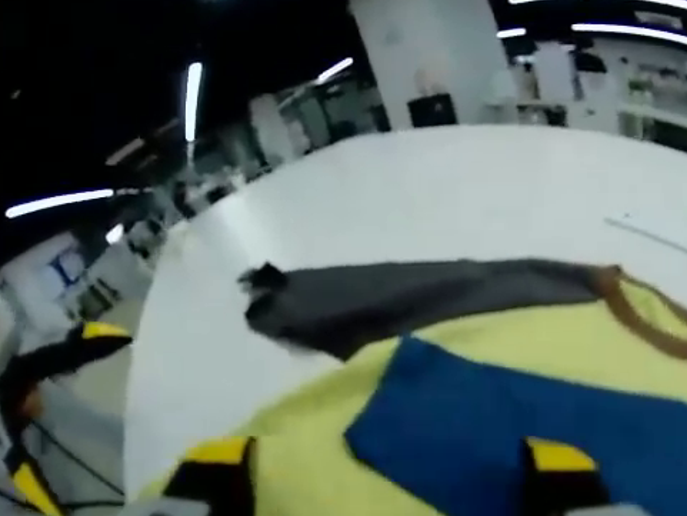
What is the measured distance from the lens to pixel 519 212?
1.067 ft

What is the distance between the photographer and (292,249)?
46.0 cm

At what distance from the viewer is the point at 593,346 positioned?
135mm

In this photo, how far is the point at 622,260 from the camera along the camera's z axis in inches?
7.44

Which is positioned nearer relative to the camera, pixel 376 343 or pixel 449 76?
pixel 376 343

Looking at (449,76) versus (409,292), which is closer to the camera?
(409,292)

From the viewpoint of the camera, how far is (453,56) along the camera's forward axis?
209.2 cm

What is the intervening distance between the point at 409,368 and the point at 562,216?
27.1 centimetres

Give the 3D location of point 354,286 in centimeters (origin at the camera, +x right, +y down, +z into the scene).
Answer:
(1.1, 2.8, 29.6)

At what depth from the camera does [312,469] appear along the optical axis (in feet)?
0.476

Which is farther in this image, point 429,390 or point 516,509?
point 429,390

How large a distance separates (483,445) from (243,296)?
33.9cm

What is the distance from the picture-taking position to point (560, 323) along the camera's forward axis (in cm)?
16.3

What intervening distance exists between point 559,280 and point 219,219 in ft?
3.379

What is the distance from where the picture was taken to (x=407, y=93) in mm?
2575

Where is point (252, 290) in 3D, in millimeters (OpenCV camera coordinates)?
(-123, 41, 386)

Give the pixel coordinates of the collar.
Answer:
(662, 319)

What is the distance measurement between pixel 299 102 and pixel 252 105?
36.23 inches

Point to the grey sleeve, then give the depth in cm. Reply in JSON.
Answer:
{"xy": [397, 298], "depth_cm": 25.1}
